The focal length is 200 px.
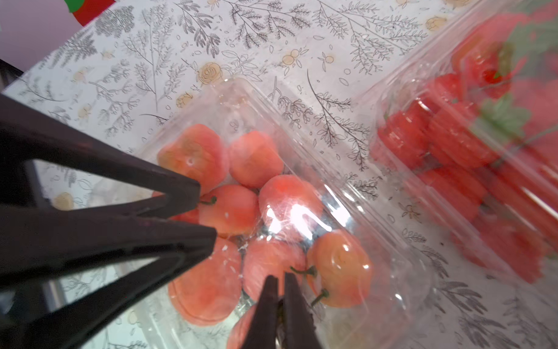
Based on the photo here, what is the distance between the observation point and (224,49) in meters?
0.242

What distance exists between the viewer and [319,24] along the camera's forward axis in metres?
0.227

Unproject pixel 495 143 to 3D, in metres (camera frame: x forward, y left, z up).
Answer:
(0.108, -0.116, 0.015)

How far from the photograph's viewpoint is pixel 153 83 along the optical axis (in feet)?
0.811

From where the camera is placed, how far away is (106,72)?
0.265 meters

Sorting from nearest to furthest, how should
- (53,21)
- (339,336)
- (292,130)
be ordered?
(339,336) → (292,130) → (53,21)

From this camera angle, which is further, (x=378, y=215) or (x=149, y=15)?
(x=149, y=15)

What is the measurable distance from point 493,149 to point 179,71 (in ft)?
0.949

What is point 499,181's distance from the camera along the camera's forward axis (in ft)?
0.357

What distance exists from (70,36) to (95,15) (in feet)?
0.189

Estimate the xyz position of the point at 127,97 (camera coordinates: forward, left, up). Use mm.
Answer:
(247, 184, 87)

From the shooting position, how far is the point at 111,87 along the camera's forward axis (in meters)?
0.256

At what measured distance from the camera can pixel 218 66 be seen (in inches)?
9.31

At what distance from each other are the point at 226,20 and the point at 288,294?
0.291 metres

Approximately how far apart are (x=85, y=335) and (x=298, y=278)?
0.342 feet

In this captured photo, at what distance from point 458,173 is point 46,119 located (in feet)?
0.613

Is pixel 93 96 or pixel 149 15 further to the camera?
pixel 149 15

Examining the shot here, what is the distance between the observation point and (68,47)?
11.41 inches

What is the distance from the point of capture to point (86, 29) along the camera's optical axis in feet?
0.967

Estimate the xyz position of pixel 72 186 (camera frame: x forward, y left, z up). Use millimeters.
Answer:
(225, 226, -13)

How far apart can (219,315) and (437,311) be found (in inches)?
5.84

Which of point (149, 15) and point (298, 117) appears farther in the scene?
point (149, 15)

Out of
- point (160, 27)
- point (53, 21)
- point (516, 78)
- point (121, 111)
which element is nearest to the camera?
point (516, 78)
